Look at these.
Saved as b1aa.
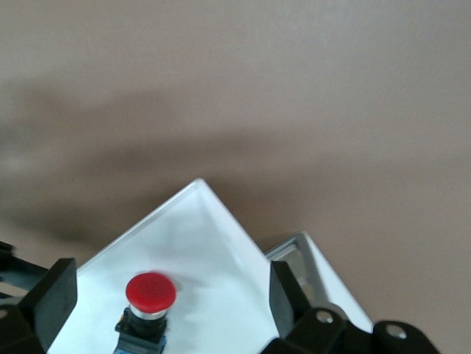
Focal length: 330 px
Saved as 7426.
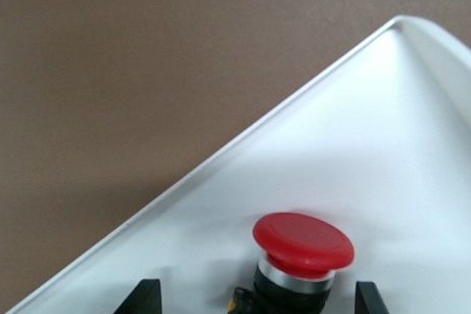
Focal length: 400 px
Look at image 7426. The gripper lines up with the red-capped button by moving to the right.
